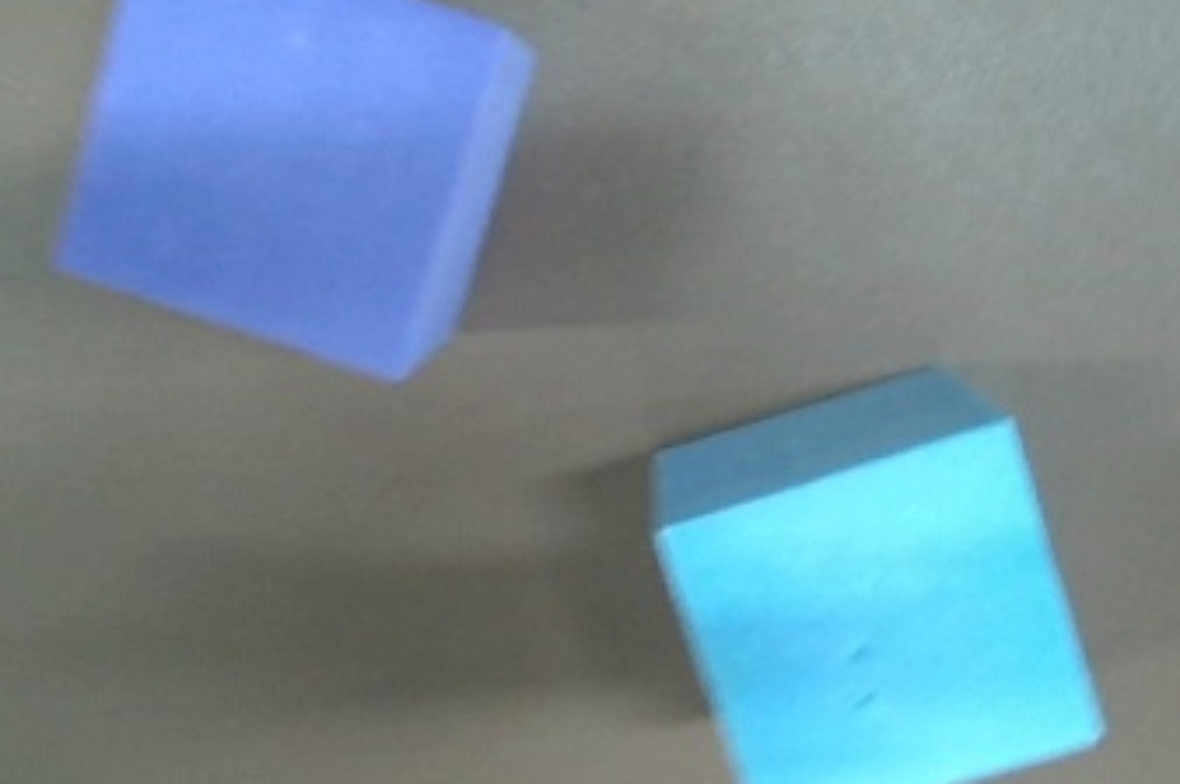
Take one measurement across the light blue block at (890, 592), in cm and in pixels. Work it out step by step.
Physical span: about 6.2 cm
Endpoints: (695, 651), (1047, 546)
Span in pixels = sqrt((1047 - 695)^2 + (651 - 546)^2) = 367 px
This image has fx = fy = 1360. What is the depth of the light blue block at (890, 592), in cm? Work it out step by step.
Distance from the camera = focal length * physical span / span in pixels = 1360 * 6.2 / 367 = 23.0 cm
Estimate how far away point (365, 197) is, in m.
0.22
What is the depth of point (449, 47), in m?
0.22
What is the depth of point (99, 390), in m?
0.28
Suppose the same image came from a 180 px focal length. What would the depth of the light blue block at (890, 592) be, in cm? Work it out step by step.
Distance from the camera = focal length * physical span / span in pixels = 180 * 6.2 / 367 = 3.0 cm
